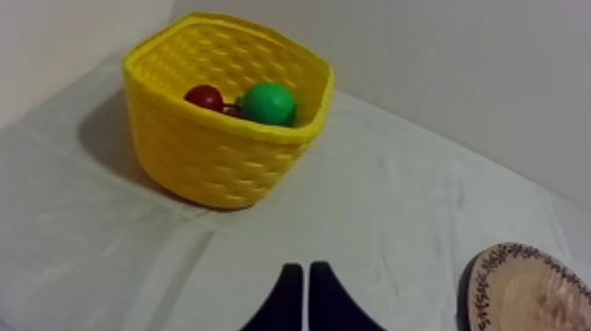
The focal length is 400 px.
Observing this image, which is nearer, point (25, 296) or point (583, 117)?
point (25, 296)

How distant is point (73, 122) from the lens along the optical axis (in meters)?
0.393

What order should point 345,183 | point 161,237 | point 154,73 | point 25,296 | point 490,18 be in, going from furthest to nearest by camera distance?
point 490,18
point 345,183
point 154,73
point 161,237
point 25,296

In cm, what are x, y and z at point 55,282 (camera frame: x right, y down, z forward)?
(-18.4, 8.8, 25.0)

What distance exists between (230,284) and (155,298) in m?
0.064

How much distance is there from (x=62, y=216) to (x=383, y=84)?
52.6 centimetres

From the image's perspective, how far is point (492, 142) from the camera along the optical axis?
0.645 metres

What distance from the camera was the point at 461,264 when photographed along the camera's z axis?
0.411 metres

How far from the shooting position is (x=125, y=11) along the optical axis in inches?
19.92

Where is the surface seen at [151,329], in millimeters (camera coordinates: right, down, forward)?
(-105, 118, 253)

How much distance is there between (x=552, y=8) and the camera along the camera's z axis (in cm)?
50.3

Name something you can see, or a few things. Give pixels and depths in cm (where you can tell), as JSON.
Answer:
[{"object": "basket", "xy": [222, 109]}, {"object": "green fruit", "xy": [269, 103], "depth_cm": 42.6}]

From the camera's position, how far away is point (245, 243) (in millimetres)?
347

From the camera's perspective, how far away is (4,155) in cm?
32.0

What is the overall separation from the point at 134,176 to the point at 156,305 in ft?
0.465

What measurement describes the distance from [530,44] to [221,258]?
1.889 feet

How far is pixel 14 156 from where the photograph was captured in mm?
326

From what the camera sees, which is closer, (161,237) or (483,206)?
(161,237)
